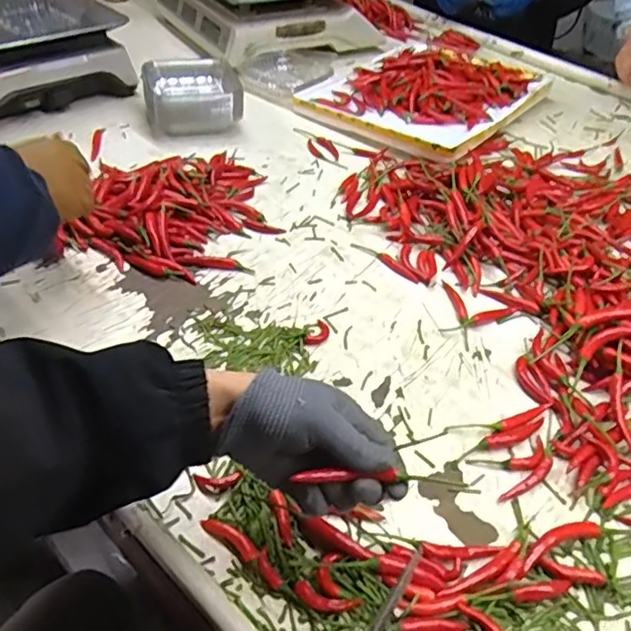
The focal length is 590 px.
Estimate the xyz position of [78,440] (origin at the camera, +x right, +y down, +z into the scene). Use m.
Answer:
(-0.131, 0.069, 0.327)

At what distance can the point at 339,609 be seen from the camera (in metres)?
0.411

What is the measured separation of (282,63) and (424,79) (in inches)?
11.15

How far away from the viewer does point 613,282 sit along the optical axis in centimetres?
67.1

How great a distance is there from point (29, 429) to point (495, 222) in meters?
0.596

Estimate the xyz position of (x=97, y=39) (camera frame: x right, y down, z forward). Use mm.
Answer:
(-339, -428, 919)

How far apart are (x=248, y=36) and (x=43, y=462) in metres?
0.952

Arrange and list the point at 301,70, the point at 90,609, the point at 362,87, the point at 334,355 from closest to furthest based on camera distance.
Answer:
the point at 334,355 < the point at 90,609 < the point at 362,87 < the point at 301,70

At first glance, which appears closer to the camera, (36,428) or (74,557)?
(36,428)

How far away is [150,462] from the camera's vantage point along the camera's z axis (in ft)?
1.176

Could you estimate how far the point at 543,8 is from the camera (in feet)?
4.777

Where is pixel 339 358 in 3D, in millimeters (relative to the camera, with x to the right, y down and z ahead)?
(25, 44, 597)

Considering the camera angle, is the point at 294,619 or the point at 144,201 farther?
the point at 144,201

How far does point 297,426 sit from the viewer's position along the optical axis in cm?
35.9

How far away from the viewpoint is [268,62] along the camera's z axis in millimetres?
1113

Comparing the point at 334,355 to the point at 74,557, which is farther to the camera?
the point at 74,557

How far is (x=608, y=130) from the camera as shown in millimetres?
1066

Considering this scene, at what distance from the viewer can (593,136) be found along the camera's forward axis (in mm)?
1040

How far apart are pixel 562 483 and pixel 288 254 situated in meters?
0.385

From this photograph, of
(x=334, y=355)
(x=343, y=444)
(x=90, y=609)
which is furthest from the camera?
(x=90, y=609)

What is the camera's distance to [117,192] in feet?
2.385

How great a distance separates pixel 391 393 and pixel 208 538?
0.713ft

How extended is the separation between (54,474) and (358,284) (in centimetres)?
42.8
